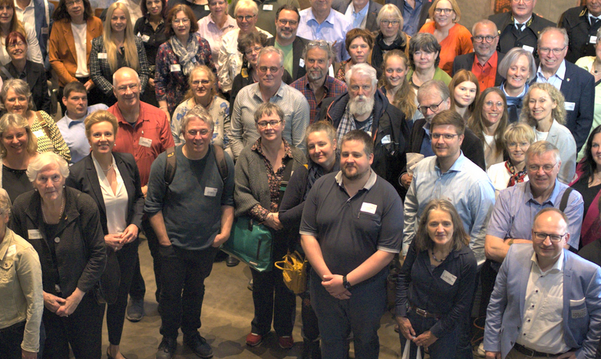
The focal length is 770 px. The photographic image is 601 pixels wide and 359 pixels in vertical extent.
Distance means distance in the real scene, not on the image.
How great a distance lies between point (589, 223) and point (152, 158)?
285 centimetres

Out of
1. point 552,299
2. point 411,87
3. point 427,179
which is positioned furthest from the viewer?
point 411,87

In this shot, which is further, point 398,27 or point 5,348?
point 398,27

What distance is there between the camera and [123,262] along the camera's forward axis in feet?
16.4

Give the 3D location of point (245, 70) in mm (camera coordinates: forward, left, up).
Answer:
(6214, 453, 870)

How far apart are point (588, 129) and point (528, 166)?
164 cm

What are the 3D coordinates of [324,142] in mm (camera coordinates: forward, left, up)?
(4732, -137, 223)

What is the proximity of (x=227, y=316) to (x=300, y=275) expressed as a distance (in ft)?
3.89

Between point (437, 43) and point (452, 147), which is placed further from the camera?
point (437, 43)

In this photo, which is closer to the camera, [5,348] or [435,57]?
[5,348]

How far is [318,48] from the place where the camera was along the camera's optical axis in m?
5.65

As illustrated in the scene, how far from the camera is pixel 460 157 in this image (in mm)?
4666

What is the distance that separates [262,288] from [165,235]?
2.68 feet

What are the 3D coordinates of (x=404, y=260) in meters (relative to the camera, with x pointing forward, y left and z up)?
(4.50, -0.59, -0.47)

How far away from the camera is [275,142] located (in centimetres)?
503

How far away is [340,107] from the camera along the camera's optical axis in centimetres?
541

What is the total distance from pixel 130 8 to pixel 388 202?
3.93 meters

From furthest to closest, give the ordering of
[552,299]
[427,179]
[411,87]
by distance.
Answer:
[411,87] > [427,179] > [552,299]

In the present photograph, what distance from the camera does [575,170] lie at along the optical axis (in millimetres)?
5251

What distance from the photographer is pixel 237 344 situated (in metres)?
5.45

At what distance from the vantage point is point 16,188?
448cm

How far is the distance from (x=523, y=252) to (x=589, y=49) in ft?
11.5

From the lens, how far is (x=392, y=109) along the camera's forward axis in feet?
17.6
